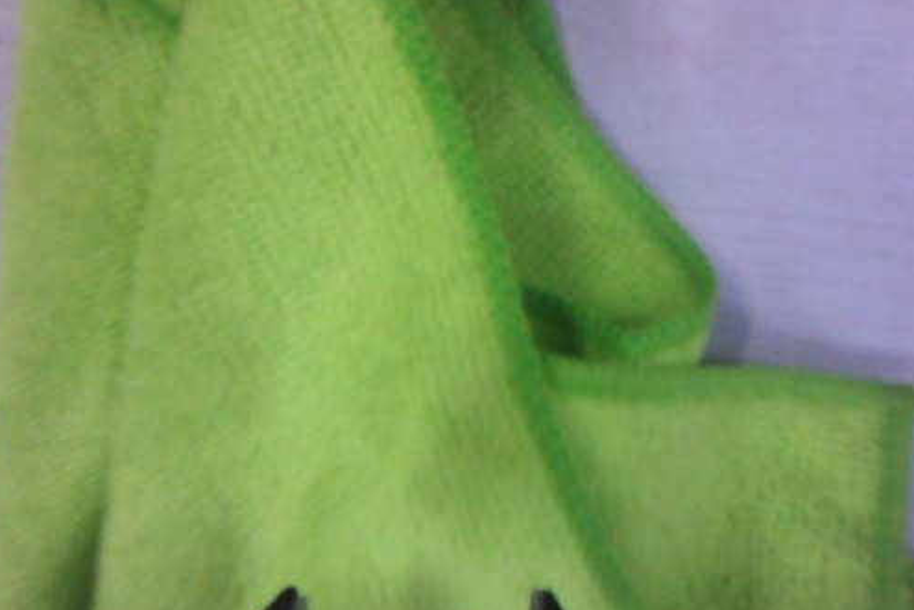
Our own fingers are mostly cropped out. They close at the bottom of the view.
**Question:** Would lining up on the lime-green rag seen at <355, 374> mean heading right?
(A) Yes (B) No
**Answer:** (B) No

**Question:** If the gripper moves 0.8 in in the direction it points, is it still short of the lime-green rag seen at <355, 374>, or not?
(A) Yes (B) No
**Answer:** (A) Yes

